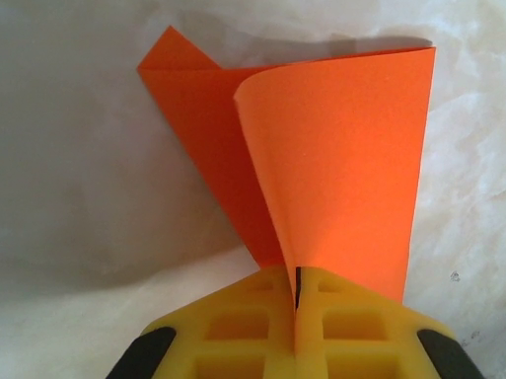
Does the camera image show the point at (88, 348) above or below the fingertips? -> below
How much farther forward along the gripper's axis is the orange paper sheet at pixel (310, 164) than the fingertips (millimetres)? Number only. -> 22
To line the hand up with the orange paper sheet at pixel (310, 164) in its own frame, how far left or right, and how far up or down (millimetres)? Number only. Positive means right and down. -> [4, -22]
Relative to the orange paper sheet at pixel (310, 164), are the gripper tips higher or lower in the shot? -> lower
